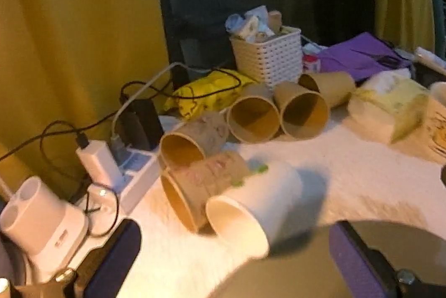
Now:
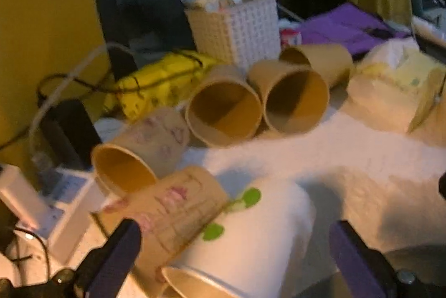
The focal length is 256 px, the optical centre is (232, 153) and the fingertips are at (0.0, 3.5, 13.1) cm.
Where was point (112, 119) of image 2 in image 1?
[170, 116]
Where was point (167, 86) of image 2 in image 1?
[214, 96]
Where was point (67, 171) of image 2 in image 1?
[135, 150]
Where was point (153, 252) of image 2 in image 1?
[202, 195]
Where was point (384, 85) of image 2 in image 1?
[373, 106]
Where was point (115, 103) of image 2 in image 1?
[173, 104]
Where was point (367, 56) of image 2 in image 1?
[364, 83]
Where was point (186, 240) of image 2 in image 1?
[221, 190]
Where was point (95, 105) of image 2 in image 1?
[158, 104]
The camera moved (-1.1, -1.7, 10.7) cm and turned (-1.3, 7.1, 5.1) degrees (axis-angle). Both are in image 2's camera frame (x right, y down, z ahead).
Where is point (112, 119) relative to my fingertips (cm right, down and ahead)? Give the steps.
In image 1: (170, 116)
Lens distortion: too large to triangulate
Depth by eye: about 30.0 cm
Right of the camera: about -15.4 cm
Down from the camera: about -4.4 cm
From the fingertips = (right, down, depth) - fingertips = (-15.4, -4.4, 30.0) - (0.0, 3.5, 13.1) = (-15.4, -7.9, 16.9) cm
Would the fingertips close on that exact spot? no
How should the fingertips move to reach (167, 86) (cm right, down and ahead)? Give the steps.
In image 1: (214, 96)
Lens distortion: small
Without the rotation = (214, 96) rotated by (1.3, -7.1, -5.1) degrees = (176, 92)
Parallax in x = 176 - 167 = 9 px, too small to triangulate
Depth by eye: about 26.7 cm
Right of the camera: about -7.2 cm
Down from the camera: about -7.4 cm
From the fingertips = (right, down, depth) - fingertips = (-7.2, -7.4, 26.7) - (0.0, 3.5, 13.1) = (-7.2, -10.9, 13.6) cm
Would the fingertips close on that exact spot? no
